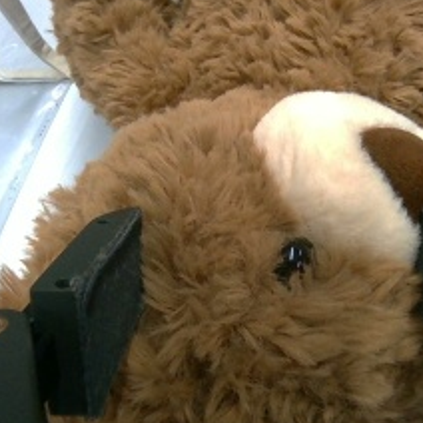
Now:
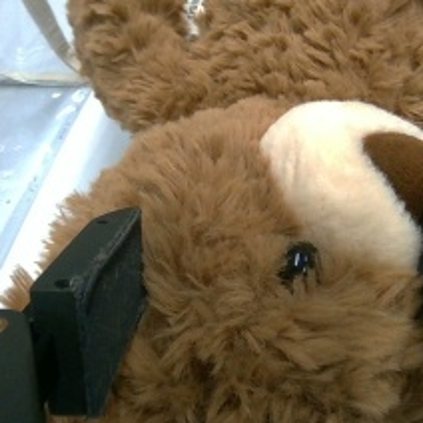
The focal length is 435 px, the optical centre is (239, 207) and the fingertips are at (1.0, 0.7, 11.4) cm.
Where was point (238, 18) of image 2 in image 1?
[219, 5]
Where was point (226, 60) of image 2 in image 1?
[209, 49]
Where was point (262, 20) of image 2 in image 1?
[242, 8]
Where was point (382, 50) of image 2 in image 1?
[364, 37]
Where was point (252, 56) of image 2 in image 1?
[234, 45]
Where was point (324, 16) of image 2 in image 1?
[305, 3]
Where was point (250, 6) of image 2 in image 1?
out of view
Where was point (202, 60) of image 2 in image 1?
[184, 49]
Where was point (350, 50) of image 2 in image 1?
[333, 37]
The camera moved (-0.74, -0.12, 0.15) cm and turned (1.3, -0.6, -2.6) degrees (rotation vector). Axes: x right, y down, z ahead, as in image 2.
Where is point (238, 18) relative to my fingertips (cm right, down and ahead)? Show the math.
In image 1: (219, 5)
Lens distortion: small
Without the rotation = (219, 5) rotated by (-1.3, 0.6, 2.6) degrees = (233, 16)
Shift in x = 233 - 238 = -5 px, too small to triangulate
Depth by eye ≈ 18.8 cm
Right of the camera = (x - centre x) × depth / focal length = (238 - 239) × 18.8 / 435 = 0.0 cm
Down from the camera = (y - centre y) × depth / focal length = (18 - 207) × 18.8 / 435 = -8.2 cm
Offset = (right, down, depth) - fingertips = (0.0, -8.2, 18.8) - (1.0, 0.7, 11.4) = (-1.0, -8.9, 7.4) cm
Would the fingertips close on that exact spot? no
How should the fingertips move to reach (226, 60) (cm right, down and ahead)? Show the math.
In image 1: (209, 49)
Lens distortion: small
Without the rotation = (209, 49) rotated by (-1.3, 0.6, 2.6) degrees = (221, 59)
Shift in x = 221 - 226 = -5 px, too small to triangulate
Depth by eye ≈ 18.9 cm
Right of the camera = (x - centre x) × depth / focal length = (226 - 239) × 18.9 / 435 = -0.6 cm
Down from the camera = (y - centre y) × depth / focal length = (60 - 207) × 18.9 / 435 = -6.4 cm
Offset = (right, down, depth) - fingertips = (-0.6, -6.4, 18.9) - (1.0, 0.7, 11.4) = (-1.6, -7.1, 7.5) cm
Would the fingertips close on that exact spot? no
